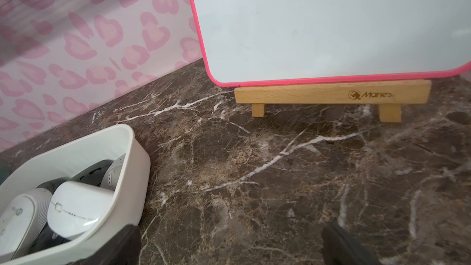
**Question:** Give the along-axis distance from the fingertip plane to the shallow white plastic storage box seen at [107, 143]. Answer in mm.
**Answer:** Roughly 212 millimetres

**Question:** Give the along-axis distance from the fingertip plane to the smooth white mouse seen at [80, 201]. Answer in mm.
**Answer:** Roughly 116 millimetres

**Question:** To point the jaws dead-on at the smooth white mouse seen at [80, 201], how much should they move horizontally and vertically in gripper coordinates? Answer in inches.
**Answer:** Left 7.4 inches; down 4.1 inches

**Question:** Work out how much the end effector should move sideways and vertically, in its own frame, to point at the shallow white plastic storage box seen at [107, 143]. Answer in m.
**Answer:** Left 0.203 metres; down 0.083 metres

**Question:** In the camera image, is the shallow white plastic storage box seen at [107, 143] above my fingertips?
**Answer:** Yes

